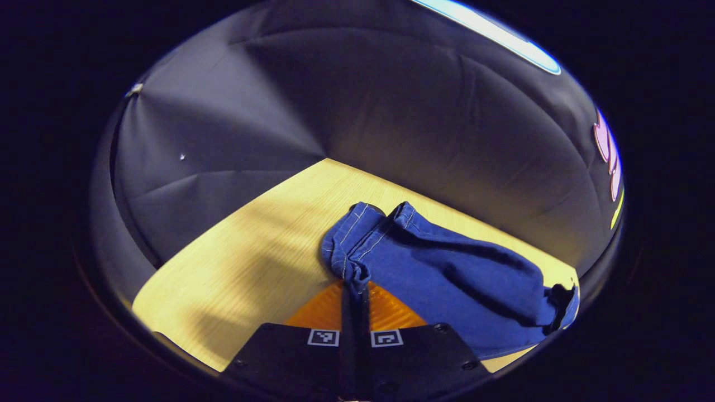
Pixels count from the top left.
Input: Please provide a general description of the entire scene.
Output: A piece of dark blue fabric with pale stitching lies folded on a light wood-grain surface, with a dark gripper bearing orange parts and two square printed markers in the foreground. Dark sheeting or fabric surrounds the surface, and a bright strip is visible near the top. The view is strongly curved, with black borders around it.
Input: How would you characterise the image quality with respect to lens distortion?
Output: The image shows strong wide-angle, fisheye-like distortion with dark edges.
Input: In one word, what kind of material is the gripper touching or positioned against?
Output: Fabric
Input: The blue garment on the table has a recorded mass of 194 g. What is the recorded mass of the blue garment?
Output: 194 g
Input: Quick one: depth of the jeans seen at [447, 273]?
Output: 18.1cm.
